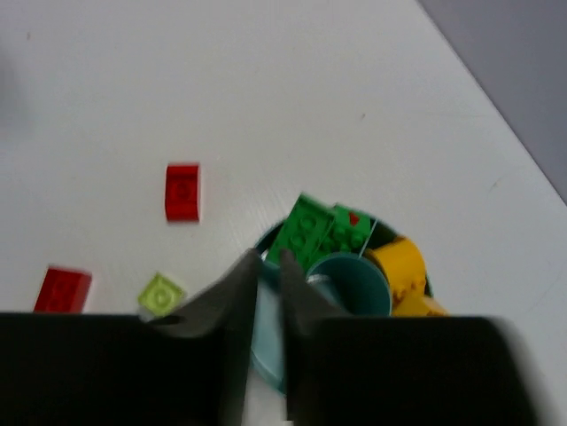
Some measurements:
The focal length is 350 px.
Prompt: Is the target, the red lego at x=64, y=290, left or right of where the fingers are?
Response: left

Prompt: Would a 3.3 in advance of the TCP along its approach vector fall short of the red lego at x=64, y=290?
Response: no

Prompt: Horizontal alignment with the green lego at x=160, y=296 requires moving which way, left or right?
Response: left

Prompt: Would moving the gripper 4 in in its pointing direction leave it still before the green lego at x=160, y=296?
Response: no

